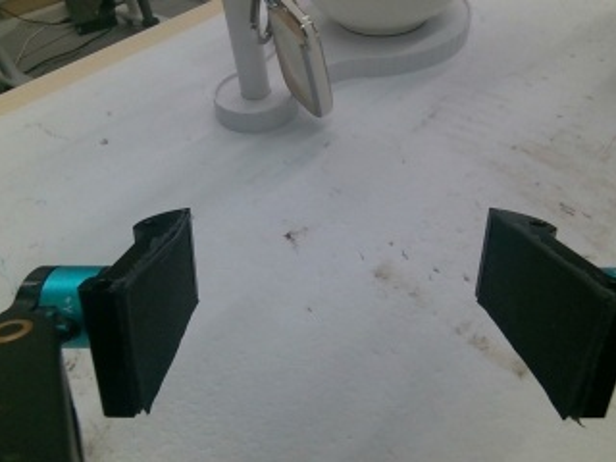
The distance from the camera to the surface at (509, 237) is 3.8 inches.
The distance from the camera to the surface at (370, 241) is 8.4 inches.
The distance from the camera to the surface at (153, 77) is 13.0 inches.
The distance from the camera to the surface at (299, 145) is 10.4 inches.
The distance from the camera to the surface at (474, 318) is 7.2 inches.
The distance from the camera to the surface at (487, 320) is 7.2 inches.
